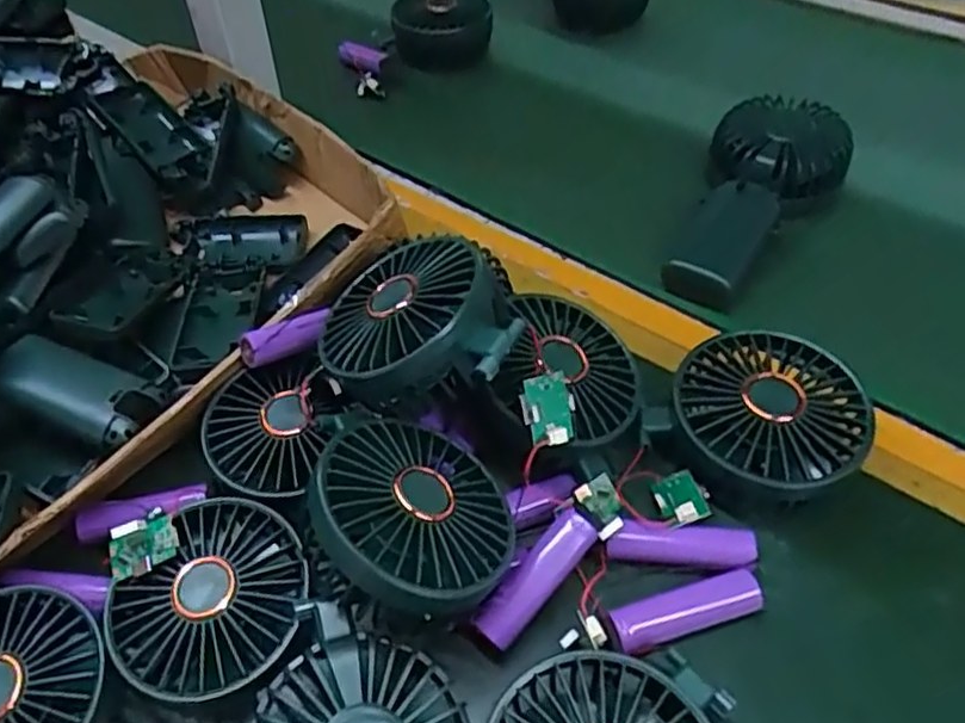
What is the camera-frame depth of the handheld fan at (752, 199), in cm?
50.9
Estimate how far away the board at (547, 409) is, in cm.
34.2
